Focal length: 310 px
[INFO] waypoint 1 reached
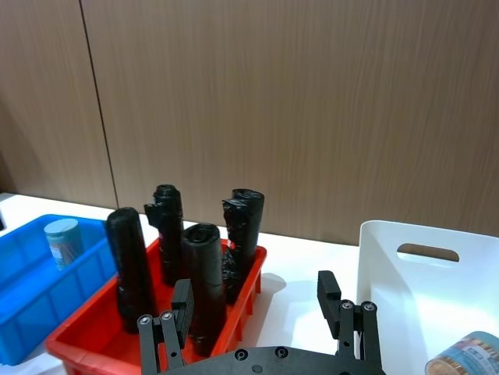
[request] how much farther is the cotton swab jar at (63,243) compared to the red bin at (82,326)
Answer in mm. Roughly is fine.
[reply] 146 mm
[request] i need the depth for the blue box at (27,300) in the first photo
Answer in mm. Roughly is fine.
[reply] 361 mm
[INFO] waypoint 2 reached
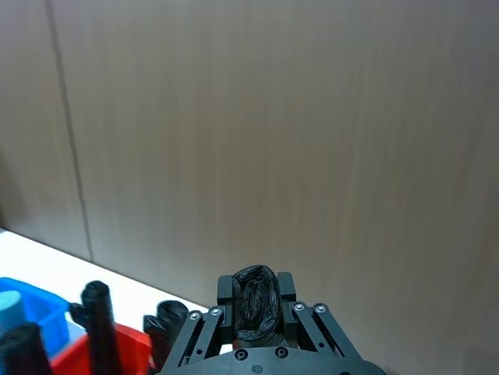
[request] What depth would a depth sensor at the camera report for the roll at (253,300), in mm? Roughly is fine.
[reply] 146 mm
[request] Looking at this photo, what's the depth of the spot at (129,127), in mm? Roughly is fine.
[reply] 555 mm
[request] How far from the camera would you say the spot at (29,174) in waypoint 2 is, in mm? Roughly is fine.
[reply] 734 mm
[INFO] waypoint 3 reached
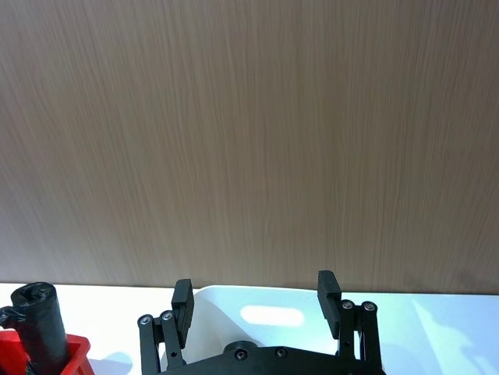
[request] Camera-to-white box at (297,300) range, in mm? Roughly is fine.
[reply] 357 mm
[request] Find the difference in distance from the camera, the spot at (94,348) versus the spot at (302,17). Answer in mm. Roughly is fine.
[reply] 128 mm
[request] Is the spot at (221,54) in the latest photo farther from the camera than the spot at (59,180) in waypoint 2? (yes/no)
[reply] No
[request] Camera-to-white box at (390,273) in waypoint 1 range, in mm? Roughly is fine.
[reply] 456 mm
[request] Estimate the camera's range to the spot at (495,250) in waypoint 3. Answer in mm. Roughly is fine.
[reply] 424 mm
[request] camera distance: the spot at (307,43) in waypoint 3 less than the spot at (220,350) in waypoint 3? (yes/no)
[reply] Yes
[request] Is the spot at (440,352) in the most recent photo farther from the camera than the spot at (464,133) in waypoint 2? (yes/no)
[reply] Yes
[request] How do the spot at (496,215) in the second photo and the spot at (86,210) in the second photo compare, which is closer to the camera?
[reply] The spot at (496,215) in the second photo
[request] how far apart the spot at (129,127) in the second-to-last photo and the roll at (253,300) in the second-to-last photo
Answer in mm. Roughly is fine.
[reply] 491 mm
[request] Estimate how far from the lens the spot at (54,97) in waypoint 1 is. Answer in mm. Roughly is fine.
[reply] 682 mm
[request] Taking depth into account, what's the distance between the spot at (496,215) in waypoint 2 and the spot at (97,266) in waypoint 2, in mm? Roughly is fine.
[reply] 765 mm
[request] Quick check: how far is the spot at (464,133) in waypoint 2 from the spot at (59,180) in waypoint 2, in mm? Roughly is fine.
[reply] 757 mm
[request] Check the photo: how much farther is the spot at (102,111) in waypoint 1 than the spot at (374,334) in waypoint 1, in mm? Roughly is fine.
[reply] 536 mm
